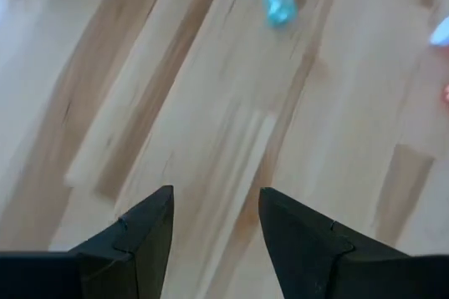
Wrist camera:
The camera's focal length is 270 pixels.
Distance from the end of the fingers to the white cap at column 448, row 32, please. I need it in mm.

246 mm from the fingertips.

